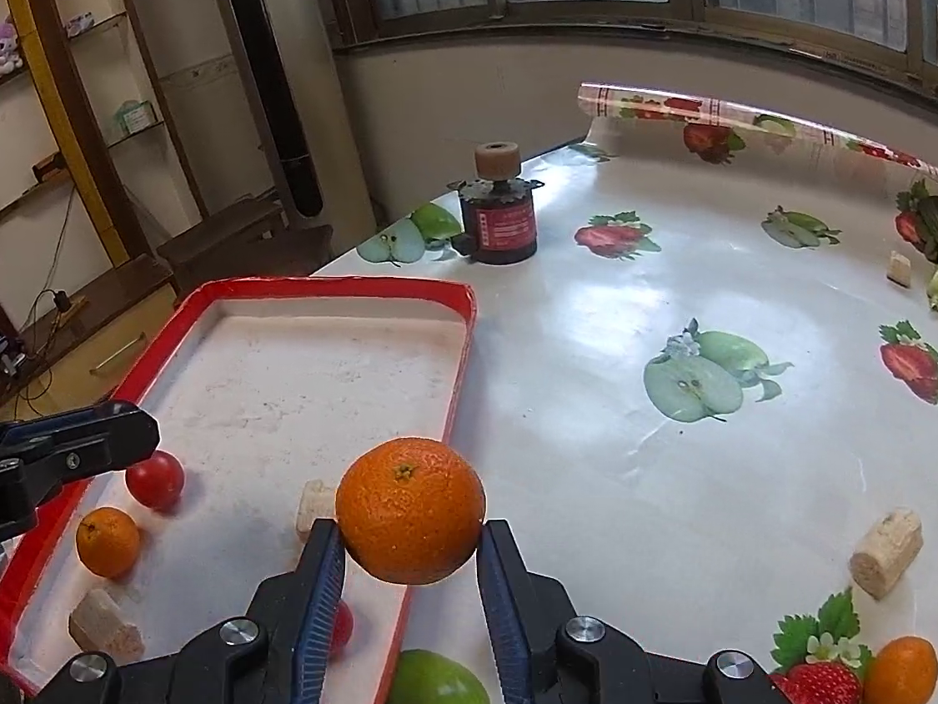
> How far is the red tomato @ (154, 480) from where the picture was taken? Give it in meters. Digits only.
0.241
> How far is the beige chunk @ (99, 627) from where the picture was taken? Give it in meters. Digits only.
0.175
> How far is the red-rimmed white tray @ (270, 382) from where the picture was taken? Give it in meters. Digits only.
0.315
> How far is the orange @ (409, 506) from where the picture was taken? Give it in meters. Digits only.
0.112
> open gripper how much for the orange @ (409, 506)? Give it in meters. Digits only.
0.035
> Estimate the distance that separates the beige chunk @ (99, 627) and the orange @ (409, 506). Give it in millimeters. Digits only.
164
